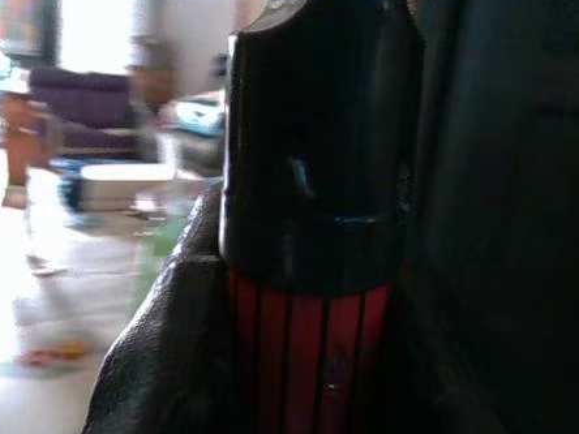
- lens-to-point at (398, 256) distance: 66 mm
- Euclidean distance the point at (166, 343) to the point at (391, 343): 28 mm
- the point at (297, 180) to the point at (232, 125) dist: 11 mm
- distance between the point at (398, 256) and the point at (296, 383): 20 mm
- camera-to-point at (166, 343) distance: 60 mm
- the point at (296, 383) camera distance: 67 mm
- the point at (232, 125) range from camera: 63 mm
